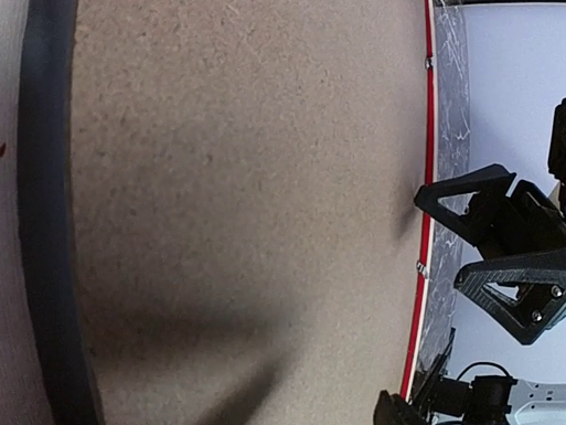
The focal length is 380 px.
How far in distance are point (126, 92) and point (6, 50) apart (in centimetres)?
3.1

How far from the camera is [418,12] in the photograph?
328 millimetres

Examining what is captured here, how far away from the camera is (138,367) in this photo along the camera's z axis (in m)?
0.086

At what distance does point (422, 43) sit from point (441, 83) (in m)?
0.098

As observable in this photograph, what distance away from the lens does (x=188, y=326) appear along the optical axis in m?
0.101

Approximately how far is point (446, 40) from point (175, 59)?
46.9cm

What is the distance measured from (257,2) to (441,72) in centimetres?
37.5

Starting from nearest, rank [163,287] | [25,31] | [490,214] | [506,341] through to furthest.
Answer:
[25,31] < [163,287] < [490,214] < [506,341]

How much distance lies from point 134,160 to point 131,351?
0.153ft

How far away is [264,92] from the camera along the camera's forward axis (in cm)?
12.3

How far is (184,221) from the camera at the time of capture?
9.8cm

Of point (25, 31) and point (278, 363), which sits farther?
point (278, 363)

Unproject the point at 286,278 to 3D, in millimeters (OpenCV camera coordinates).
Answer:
(1, 25, 142)

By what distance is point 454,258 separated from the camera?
0.578 metres

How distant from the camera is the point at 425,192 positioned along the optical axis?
25.7 centimetres

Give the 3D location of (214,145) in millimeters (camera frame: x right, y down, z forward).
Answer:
(-19, -19, 106)

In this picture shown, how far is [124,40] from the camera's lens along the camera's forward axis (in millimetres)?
76

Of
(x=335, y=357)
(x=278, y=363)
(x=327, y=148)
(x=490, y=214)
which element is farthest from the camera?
(x=490, y=214)

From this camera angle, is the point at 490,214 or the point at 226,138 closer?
the point at 226,138

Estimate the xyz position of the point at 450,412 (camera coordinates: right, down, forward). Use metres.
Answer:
(0.277, 0.323, 0.519)

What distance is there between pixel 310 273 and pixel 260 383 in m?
0.050

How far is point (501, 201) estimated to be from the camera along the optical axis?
25.7 cm

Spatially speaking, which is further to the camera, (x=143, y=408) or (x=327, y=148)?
(x=327, y=148)
